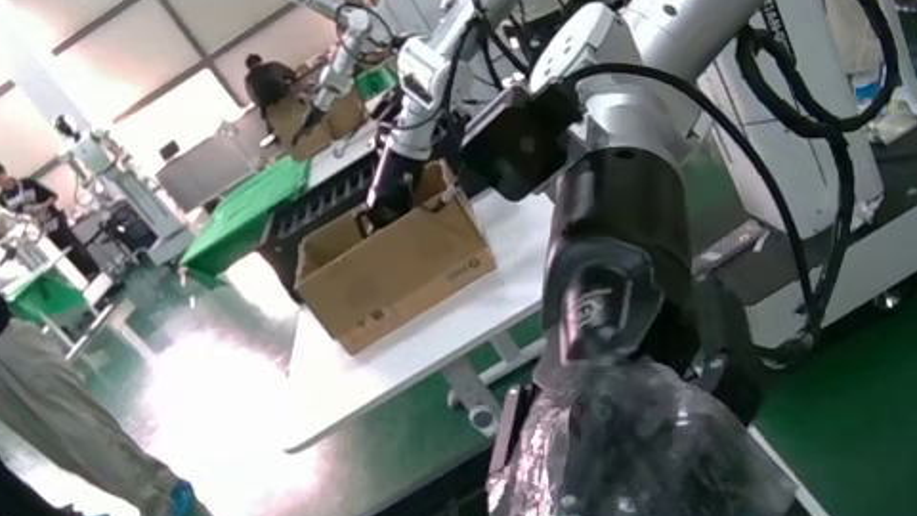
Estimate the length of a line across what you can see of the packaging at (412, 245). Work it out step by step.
Actual size ≈ 31.1 cm
Endpoints: (309, 307), (470, 211)
Apparent size = √((470 − 309)² + (307 − 211)²) = 187 px
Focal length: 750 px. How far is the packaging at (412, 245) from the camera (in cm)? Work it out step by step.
Depth = focal length × actual size ÷ apparent size = 750 × 31.1 ÷ 187 = 124.7 cm
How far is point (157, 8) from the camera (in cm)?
684.9
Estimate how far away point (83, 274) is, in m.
6.794
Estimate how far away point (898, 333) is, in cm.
166.0
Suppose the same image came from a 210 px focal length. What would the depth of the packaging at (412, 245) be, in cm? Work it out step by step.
Depth = focal length × actual size ÷ apparent size = 210 × 31.1 ÷ 187 = 34.9 cm
